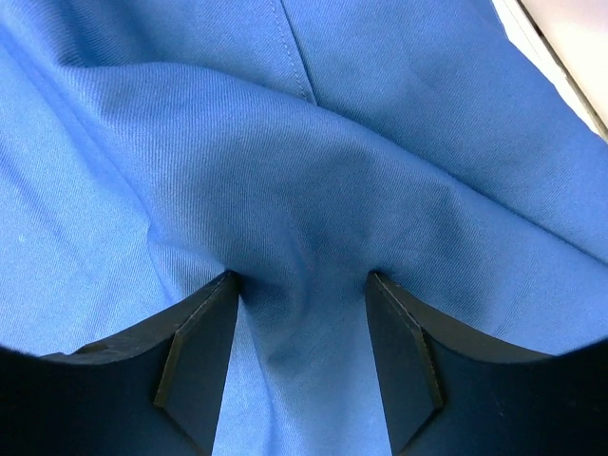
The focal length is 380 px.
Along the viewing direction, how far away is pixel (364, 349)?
Approximately 15.7 centimeters
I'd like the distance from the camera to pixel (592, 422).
Approximately 3.6 centimeters
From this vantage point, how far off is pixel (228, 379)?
Approximately 15.5 centimeters
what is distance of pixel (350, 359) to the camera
Approximately 15.7 centimeters
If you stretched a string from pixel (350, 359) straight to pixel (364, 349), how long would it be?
Approximately 0.7 centimeters
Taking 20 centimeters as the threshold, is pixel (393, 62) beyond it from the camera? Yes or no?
No
